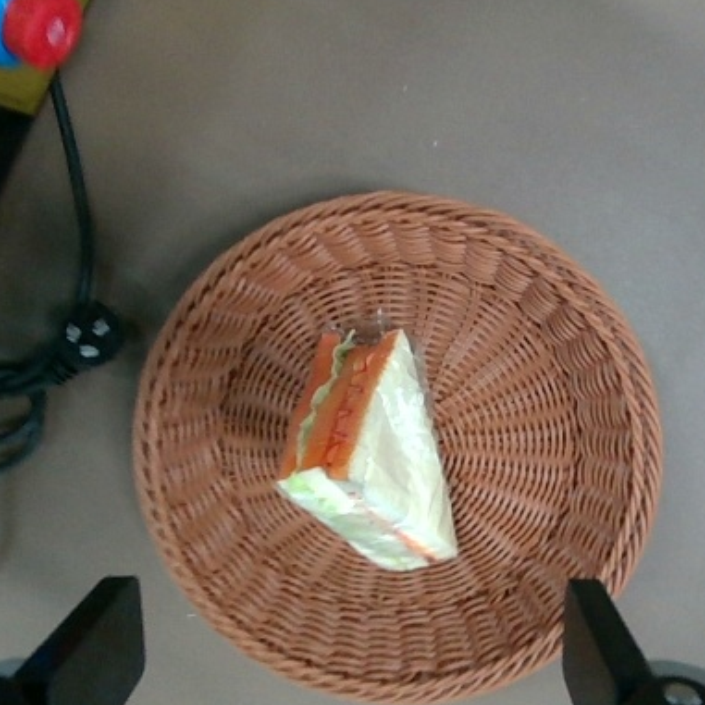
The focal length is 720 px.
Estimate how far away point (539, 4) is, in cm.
40.6
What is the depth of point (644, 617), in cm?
46.1
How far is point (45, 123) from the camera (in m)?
0.427
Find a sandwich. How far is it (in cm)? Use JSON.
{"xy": [372, 450], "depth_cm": 33.4}
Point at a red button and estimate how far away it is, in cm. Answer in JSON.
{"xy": [34, 21], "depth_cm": 34.2}
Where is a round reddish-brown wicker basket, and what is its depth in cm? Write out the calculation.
Position in the image: (556, 315)
Edge pixels: (217, 630), (575, 262)
Apparent size = √((575 − 217)² + (630 − 262)²) = 513 px
Physical size ≈ 29.0 cm
Depth = focal length × physical size / apparent size = 720 × 29.0 / 513 = 40.7 cm
